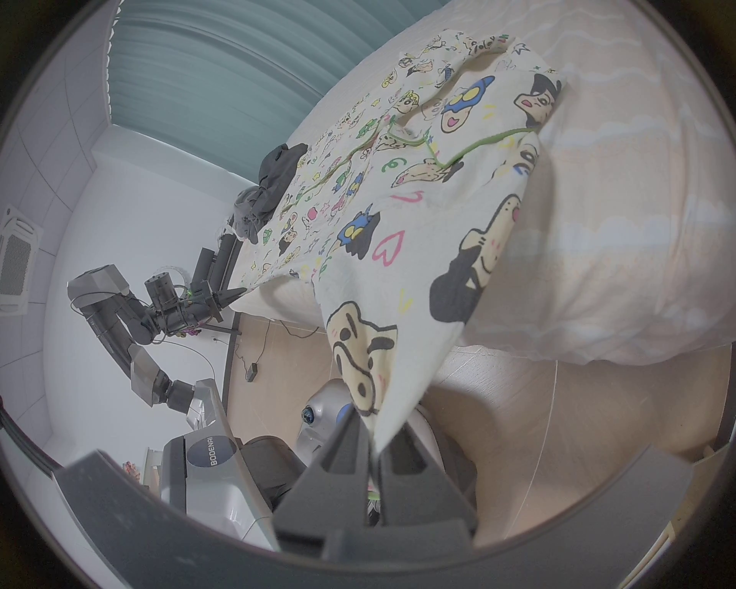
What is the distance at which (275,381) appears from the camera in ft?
4.065

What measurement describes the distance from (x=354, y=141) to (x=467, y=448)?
77.0cm

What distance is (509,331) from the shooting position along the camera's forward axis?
0.144 meters

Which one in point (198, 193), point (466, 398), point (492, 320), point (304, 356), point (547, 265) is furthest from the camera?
point (198, 193)

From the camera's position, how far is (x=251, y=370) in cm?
150.4

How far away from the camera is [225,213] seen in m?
2.136

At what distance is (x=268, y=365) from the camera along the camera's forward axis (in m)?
1.370

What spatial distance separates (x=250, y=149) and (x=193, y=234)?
1240 millimetres

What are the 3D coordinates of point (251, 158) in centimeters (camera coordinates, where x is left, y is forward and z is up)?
(136.0, 185.6, 159.4)

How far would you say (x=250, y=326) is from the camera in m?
1.949

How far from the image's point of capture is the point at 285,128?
149.6 cm

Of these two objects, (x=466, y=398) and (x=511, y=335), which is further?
(x=466, y=398)

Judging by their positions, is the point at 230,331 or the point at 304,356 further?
the point at 230,331

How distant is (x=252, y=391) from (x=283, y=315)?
154.0 cm

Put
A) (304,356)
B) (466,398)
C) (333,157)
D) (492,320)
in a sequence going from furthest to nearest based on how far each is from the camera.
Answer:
(304,356) > (466,398) > (333,157) > (492,320)

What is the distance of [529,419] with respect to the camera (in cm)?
33.0

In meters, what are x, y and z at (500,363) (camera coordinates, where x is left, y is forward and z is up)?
(-0.334, 0.426, -0.172)

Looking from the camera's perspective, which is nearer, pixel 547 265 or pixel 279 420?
pixel 547 265

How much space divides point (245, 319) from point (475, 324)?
260.0 centimetres

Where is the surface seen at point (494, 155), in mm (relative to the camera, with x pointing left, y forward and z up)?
(-97, 116, 105)

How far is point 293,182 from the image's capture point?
509 mm

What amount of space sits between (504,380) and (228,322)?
2896mm

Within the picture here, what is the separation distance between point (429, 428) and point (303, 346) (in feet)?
2.984
